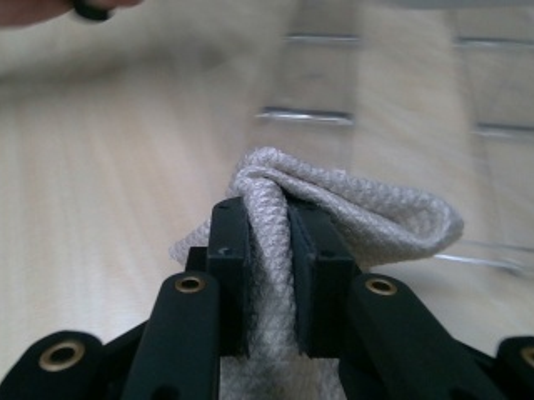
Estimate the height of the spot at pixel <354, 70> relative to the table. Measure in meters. 0.000 m
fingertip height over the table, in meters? 0.031 m
